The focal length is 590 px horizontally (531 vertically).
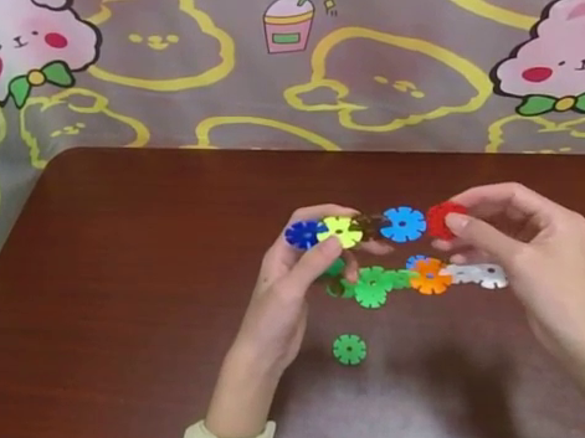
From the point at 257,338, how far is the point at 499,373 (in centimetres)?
28.8

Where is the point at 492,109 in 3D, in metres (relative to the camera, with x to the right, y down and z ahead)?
(0.233, -0.144, 0.688)

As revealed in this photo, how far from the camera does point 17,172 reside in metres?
0.725

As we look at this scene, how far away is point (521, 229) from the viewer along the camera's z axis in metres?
0.433

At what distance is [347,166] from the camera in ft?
2.662

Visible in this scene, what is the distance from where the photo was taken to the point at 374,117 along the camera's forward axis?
2.371 feet

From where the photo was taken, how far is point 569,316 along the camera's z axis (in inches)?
14.51

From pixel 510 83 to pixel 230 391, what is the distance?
460 millimetres

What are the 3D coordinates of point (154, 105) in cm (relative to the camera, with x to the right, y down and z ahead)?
(-17.8, -16.3, 73.1)

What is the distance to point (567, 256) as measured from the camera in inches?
14.88

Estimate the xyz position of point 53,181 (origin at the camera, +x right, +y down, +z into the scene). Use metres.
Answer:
(-0.336, -0.060, 0.801)

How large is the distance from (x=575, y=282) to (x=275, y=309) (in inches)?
7.51

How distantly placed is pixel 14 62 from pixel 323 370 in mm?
522

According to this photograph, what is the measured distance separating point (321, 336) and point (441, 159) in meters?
0.323

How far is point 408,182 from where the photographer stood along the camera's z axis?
80.4cm

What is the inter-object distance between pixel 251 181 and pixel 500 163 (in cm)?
33.4

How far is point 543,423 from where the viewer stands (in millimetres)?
569

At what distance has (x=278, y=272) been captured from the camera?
44.4cm
